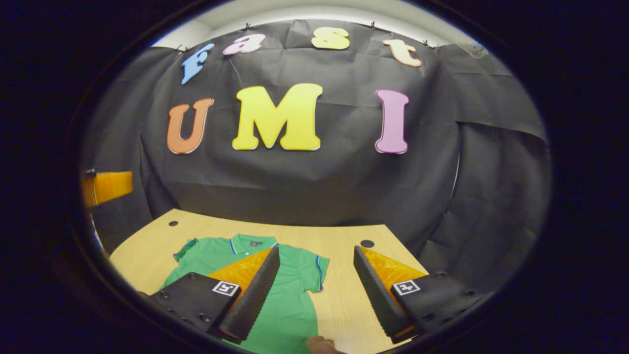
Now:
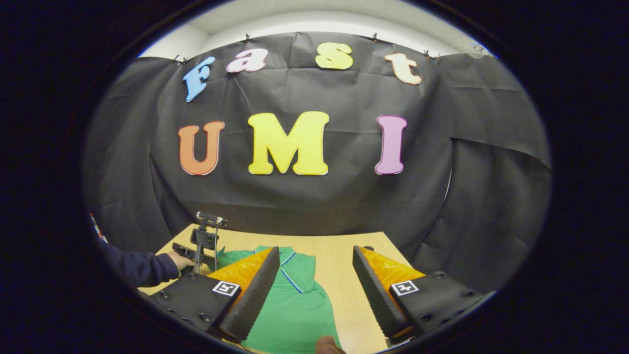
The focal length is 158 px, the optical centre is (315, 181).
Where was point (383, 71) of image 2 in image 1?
[381, 53]
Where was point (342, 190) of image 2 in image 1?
[336, 169]
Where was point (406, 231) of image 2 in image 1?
[411, 223]
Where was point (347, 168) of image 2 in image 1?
[342, 144]
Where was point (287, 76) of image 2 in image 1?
[281, 55]
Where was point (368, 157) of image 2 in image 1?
[367, 132]
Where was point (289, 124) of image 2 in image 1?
[279, 96]
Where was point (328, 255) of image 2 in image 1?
[319, 248]
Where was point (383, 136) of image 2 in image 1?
[383, 110]
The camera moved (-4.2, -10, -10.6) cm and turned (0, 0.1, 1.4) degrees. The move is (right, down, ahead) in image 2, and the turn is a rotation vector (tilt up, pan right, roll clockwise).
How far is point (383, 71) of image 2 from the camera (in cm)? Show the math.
Same point in image 1: (381, 53)
Lens distortion: too large to triangulate
Depth by eye ≈ 62.7 cm
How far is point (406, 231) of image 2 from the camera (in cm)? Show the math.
Same point in image 1: (411, 223)
Lens distortion: too large to triangulate
Depth by eye ≈ 78.4 cm
